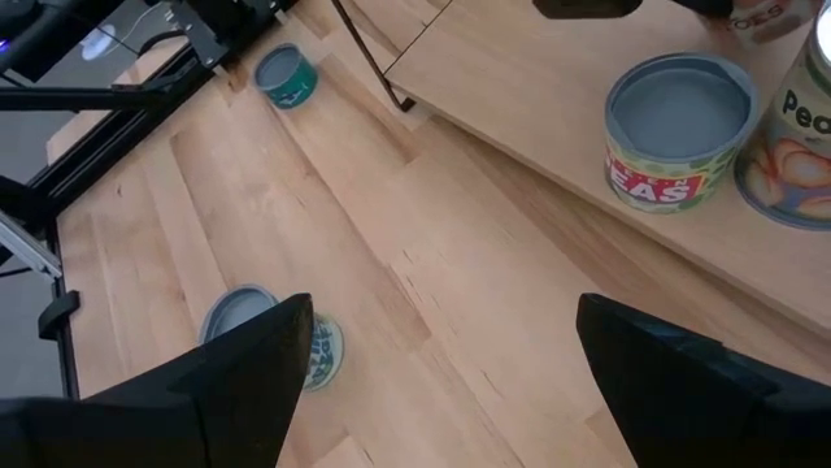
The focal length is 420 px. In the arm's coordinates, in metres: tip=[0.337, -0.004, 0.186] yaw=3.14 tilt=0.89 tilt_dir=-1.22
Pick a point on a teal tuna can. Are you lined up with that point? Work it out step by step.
Teal tuna can: at (287, 73)
Going straight down, the gripper lands at: (551, 391)
Error right in the image ≈ -0.224 m
Error up in the image ≈ 0.327 m
Image right, in the arm's axes = (cos(yaw), sin(yaw)) = (cos(3.14), sin(3.14)) = (-1.000, 0.002)
Image up, in the arm's axes = (-sin(yaw), cos(yaw)) = (-0.002, -1.000)
Move = error right * image right + error up * image up = -0.224 * (-1.000, 0.002) + 0.327 * (-0.002, -1.000) = (0.223, -0.327) m
Target = tip + move = (0.337, -0.004) + (0.223, -0.327) = (0.560, -0.331) m
Distance to move = sqrt(0.223^2 + (-0.327)^2) = 0.396 m
Lined up (within 0.02 m)? 0.396 >= 0.02, so no
